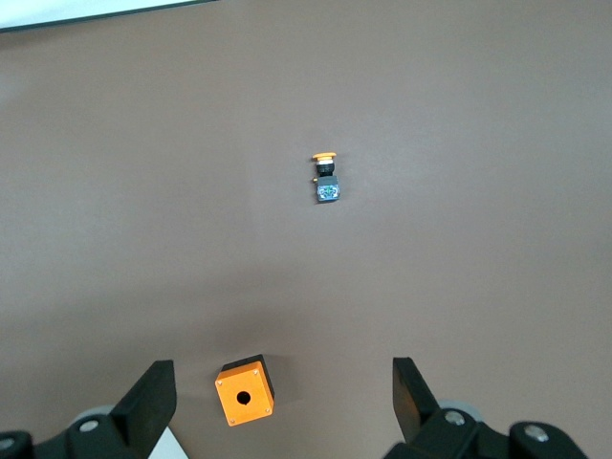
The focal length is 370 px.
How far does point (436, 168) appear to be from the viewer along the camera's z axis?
0.622 meters

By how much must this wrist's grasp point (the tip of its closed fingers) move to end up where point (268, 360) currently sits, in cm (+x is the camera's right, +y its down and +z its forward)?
(-5.9, 16.5, 47.6)

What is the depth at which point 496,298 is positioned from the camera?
635 mm

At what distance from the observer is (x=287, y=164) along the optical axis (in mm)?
620

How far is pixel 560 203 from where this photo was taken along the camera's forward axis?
24.65 inches

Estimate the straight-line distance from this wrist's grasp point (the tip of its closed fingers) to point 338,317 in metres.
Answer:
0.485

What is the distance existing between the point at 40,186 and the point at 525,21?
0.857 m

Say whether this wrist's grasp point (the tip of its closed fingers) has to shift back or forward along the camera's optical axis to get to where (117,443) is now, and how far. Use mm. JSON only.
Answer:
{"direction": "back", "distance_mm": 70}

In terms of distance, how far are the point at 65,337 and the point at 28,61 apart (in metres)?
0.466

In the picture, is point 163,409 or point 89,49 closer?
point 163,409

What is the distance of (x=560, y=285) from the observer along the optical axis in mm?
635

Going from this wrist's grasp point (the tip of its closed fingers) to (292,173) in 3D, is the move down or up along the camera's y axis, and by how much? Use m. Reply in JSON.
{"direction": "up", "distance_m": 0.156}

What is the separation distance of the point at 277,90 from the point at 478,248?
0.431 metres

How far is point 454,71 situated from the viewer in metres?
0.612

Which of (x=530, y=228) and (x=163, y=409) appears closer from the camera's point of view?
(x=163, y=409)

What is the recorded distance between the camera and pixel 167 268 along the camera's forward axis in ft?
2.062

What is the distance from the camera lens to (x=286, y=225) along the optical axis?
2.054 ft

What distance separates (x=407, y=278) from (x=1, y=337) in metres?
0.706

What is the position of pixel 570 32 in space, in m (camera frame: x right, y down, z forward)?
(0.435, -0.329, 0.609)

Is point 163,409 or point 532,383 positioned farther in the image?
point 532,383

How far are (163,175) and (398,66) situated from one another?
43.2cm

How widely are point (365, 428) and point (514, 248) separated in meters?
0.408

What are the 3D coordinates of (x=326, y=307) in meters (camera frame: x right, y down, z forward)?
(0.031, 0.131, 0.635)

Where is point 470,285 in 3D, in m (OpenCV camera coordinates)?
(0.280, 0.094, 0.634)

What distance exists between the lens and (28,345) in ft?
2.080
